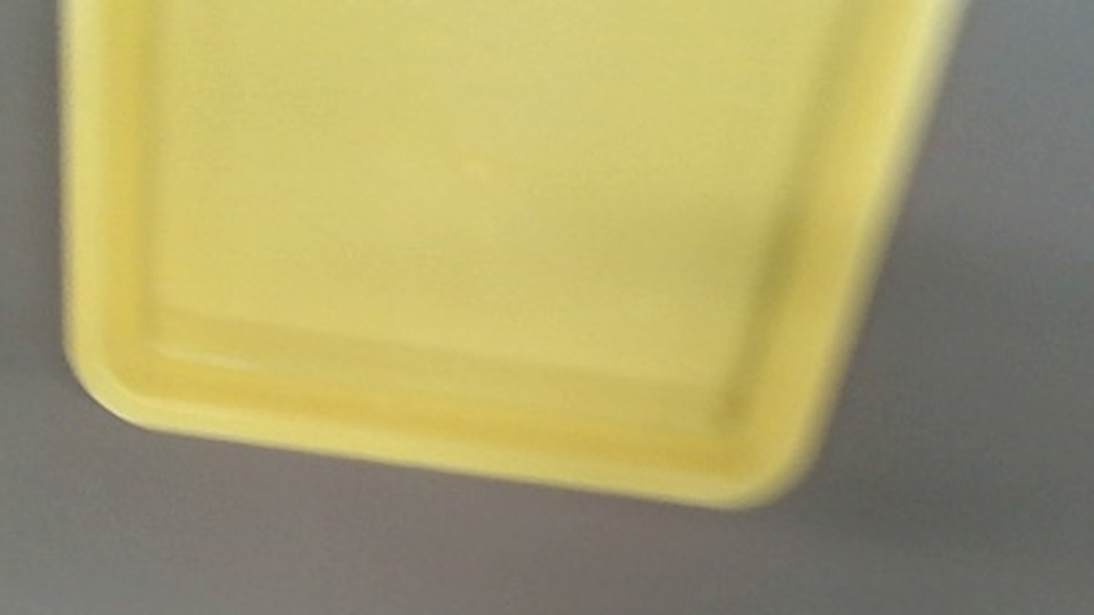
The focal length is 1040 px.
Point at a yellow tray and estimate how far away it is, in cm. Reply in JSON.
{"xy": [114, 132], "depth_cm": 42.1}
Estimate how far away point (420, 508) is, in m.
0.514
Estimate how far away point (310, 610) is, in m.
0.542
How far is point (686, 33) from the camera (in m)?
0.419
